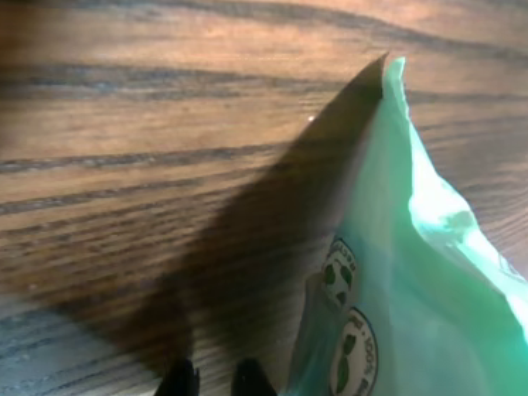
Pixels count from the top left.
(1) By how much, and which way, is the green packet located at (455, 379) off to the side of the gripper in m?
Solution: 0.034 right
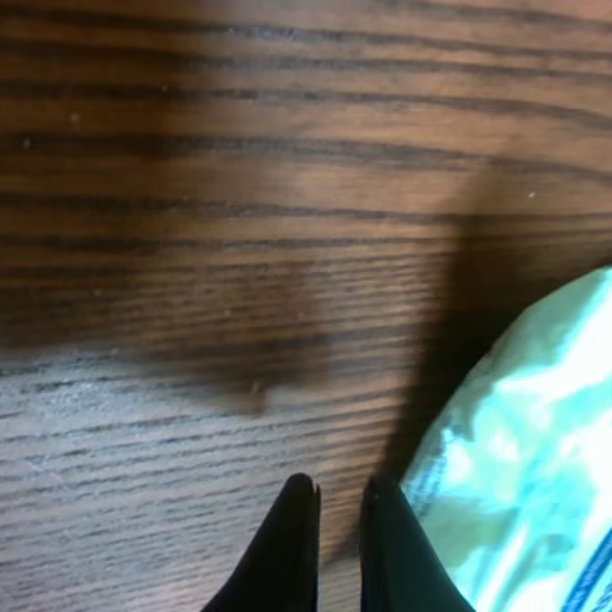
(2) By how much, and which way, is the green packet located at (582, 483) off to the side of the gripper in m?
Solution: 0.049 right
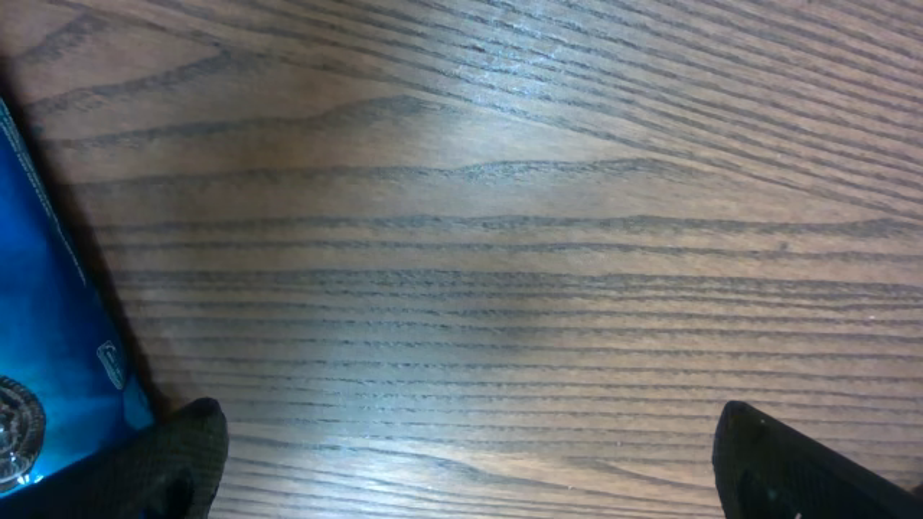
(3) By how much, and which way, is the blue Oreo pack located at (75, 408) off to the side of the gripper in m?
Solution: 0.103 left
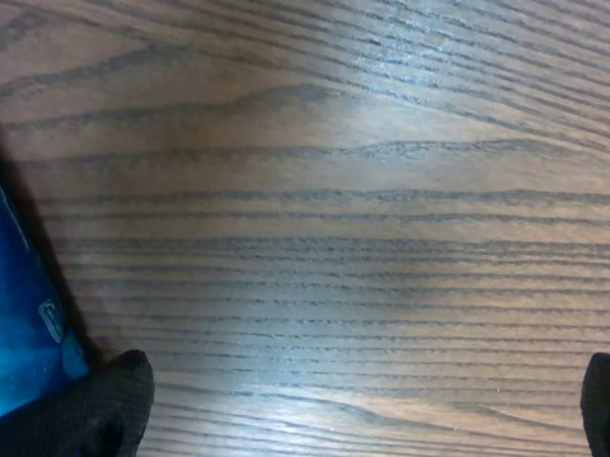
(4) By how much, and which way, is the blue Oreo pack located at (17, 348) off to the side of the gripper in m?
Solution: 0.104 left
